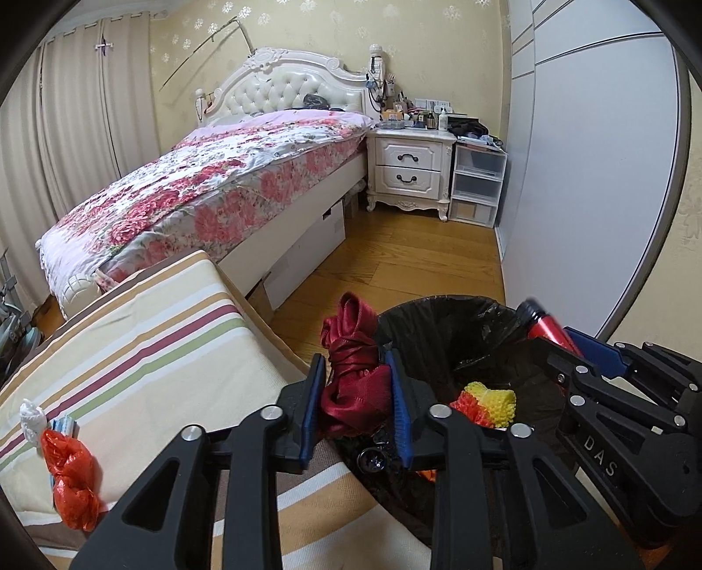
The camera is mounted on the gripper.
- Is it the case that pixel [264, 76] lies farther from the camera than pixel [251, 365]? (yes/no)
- yes
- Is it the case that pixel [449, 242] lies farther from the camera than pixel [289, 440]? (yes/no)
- yes
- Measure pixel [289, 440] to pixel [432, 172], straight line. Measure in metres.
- about 1.65m
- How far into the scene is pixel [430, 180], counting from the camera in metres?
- about 1.48m
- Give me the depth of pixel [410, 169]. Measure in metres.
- about 1.47m
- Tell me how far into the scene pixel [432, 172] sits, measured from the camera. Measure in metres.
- about 1.44m
